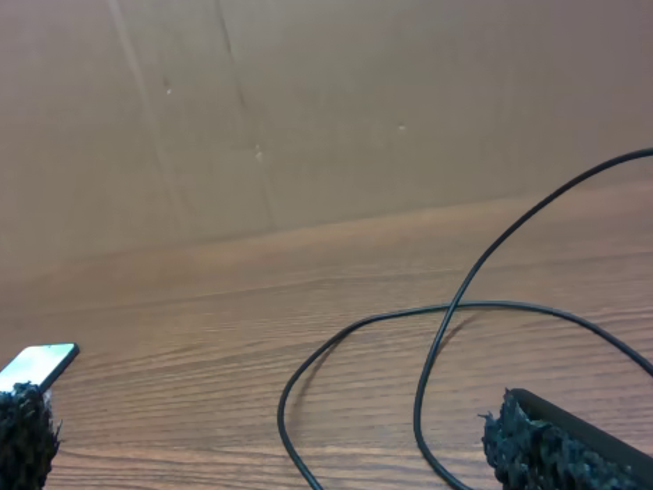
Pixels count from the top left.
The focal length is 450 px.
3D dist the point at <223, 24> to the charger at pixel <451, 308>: 42.7cm
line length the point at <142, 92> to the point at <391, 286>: 41.8cm
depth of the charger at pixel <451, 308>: 39.5cm
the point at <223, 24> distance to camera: 54.4cm
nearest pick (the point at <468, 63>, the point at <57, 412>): the point at <57, 412>
